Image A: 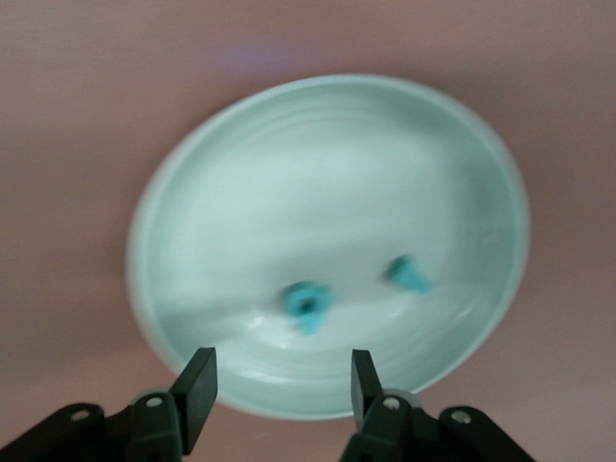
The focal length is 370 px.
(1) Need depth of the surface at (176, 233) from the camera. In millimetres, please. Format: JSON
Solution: {"result_mm": 183}
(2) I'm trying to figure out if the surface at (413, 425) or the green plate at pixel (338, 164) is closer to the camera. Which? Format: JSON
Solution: {"result": "surface at (413, 425)"}
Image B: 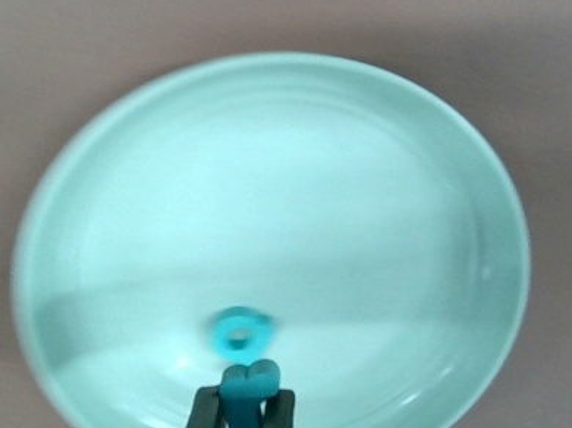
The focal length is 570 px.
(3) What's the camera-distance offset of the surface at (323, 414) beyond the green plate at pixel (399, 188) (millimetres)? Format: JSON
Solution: {"result_mm": 39}
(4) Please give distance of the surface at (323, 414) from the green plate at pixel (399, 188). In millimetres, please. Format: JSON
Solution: {"result_mm": 116}
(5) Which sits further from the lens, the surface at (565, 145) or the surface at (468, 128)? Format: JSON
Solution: {"result": "surface at (565, 145)"}
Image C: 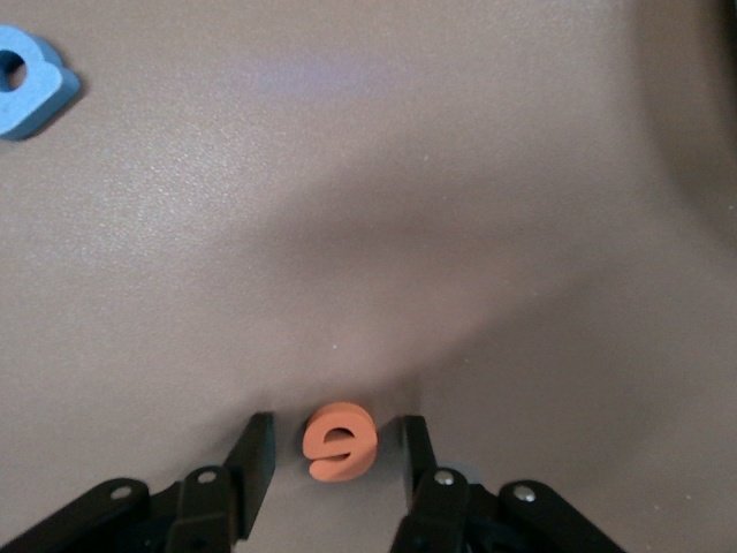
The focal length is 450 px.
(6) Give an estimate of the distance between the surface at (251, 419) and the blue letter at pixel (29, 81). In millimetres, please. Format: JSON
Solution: {"result_mm": 120}
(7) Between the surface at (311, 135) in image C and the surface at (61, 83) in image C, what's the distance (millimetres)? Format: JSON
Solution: {"result_mm": 71}
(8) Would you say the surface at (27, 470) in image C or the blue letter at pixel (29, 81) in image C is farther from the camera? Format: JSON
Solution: {"result": "surface at (27, 470) in image C"}
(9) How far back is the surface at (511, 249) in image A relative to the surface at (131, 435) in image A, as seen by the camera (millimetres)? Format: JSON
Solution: {"result_mm": 97}
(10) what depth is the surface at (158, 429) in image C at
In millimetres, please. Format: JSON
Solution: {"result_mm": 152}
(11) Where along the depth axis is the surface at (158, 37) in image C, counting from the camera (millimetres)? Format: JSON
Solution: {"result_mm": 133}
